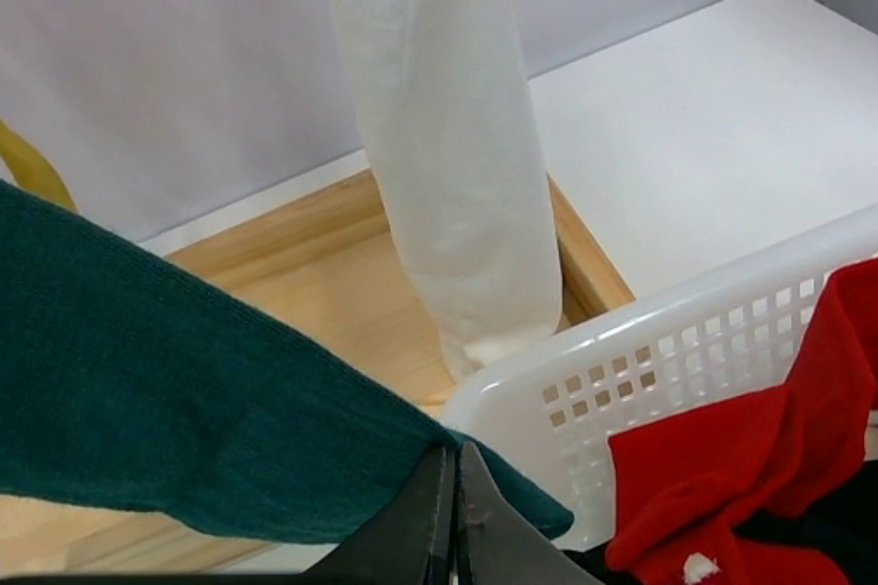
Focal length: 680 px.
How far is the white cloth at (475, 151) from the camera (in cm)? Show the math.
Physical span ≈ 6.4 cm
Edges: (373, 172), (538, 139)
Span in pixels = √((538 − 373)² + (172 − 139)²) = 168 px
Distance from the camera = focal length × physical span ÷ span in pixels = 680 × 6.4 ÷ 168 = 25.9 cm
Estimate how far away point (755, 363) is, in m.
0.291
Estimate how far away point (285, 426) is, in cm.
14.7
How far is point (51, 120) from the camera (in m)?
0.550
